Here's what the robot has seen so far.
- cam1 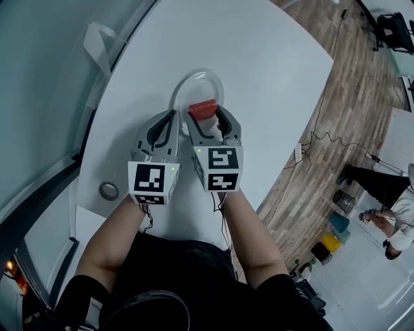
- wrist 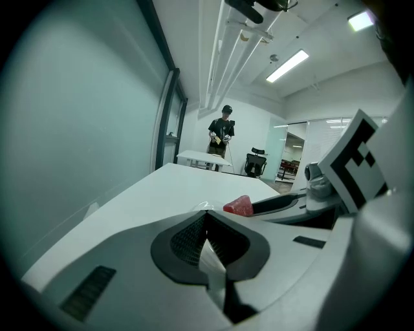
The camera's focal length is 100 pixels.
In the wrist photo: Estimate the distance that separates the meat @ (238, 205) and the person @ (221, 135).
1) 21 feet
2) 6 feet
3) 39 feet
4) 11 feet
2)
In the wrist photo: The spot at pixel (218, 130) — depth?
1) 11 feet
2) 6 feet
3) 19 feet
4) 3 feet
2)
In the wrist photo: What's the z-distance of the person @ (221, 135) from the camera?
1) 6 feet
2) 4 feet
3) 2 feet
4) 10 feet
1)
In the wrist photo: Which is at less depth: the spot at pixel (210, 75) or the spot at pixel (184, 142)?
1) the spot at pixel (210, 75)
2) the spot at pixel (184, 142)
1)
